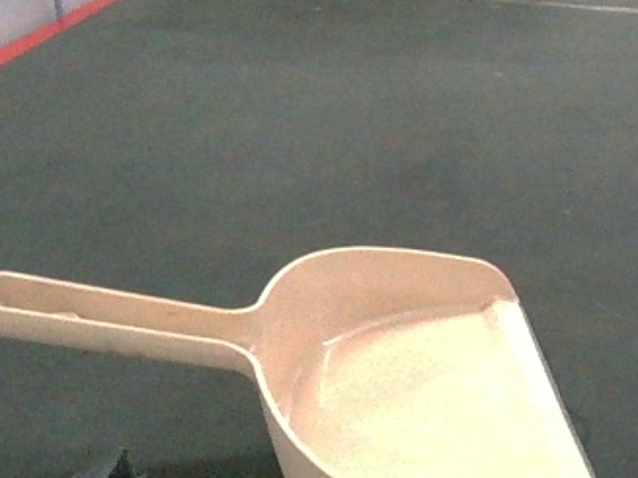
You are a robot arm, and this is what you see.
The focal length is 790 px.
Between pixel (110, 469) and the tray seen at (424, 422), what's the distance? Measure in centimetres. No need to be exact. Format: JSON Answer: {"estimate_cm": 33}
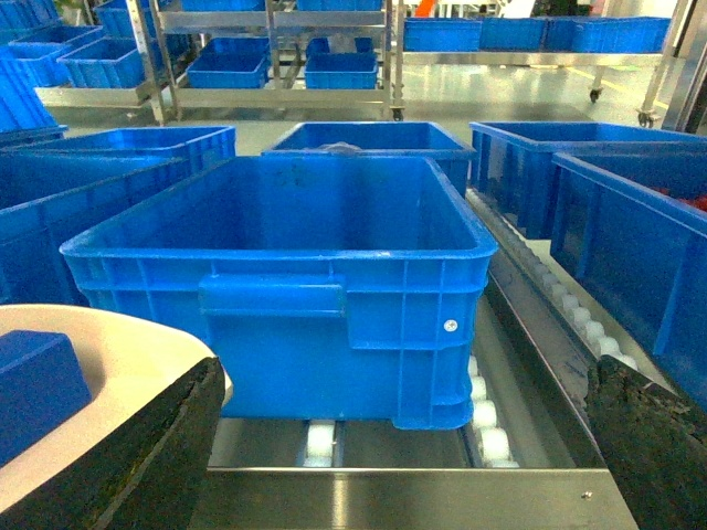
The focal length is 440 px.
Between pixel (118, 476) and the crate seen at (287, 287), what's the distance? Measure in centimetres. No need to be exact. Format: JSON Answer: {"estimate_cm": 24}
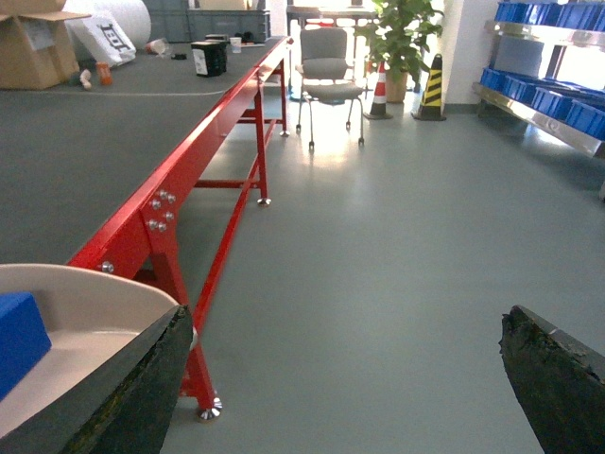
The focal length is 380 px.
Between pixel (504, 356) and the long red-framed table seen at (190, 181), what's the distance? Measure in centimetres. No need to be exact. Format: JSON Answer: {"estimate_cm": 89}
